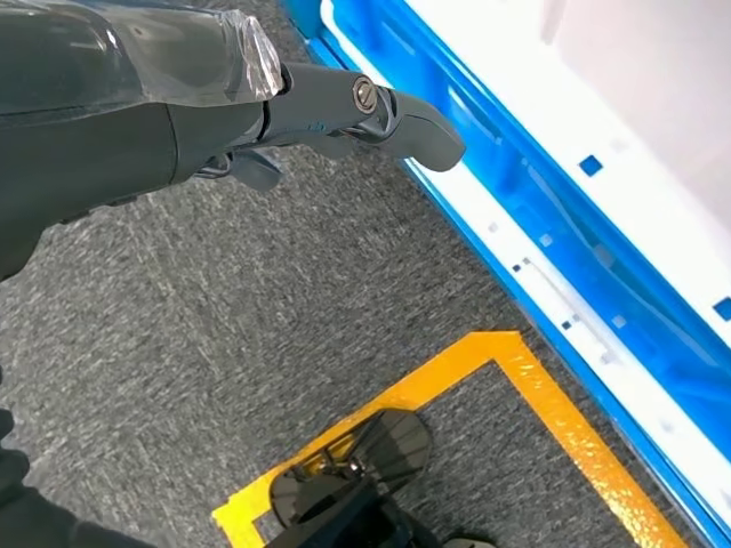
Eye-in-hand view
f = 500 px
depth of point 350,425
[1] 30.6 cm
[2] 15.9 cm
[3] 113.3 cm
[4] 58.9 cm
4
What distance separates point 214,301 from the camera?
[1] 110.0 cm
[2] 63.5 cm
2
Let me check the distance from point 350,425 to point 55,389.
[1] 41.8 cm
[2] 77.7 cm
1
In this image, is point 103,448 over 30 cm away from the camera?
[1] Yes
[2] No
1
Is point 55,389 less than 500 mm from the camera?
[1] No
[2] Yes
1
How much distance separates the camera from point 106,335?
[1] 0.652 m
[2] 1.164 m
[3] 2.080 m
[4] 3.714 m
1
